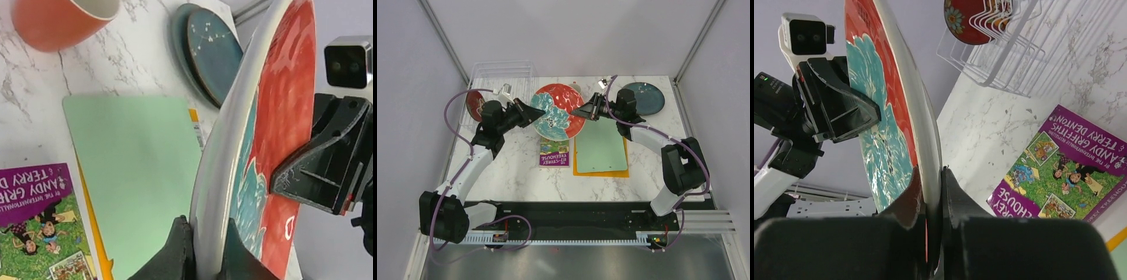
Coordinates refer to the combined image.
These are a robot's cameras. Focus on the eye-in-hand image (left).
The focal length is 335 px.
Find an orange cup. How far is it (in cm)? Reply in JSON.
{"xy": [65, 6], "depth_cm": 31.3}
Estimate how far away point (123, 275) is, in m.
0.083
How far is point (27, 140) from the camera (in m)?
0.350
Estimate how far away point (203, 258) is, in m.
0.103
